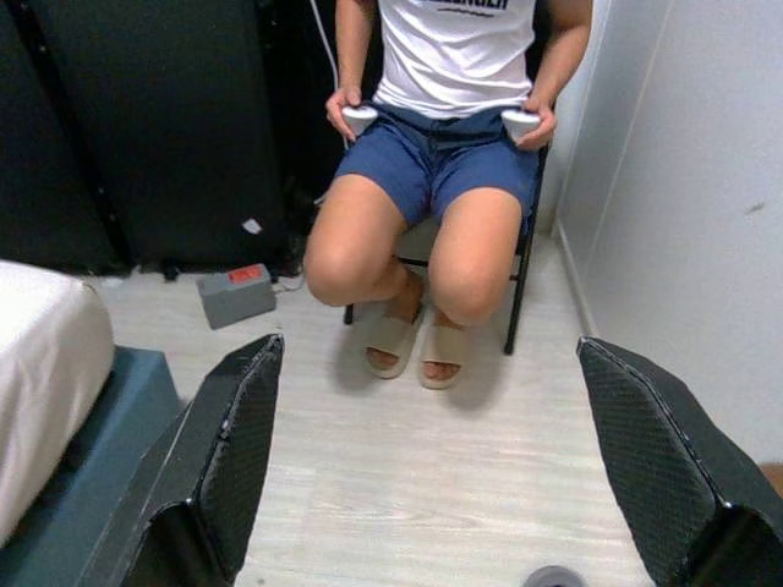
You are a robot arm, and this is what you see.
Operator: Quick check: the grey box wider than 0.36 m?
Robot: no
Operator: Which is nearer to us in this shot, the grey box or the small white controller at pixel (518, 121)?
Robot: The small white controller, I think.
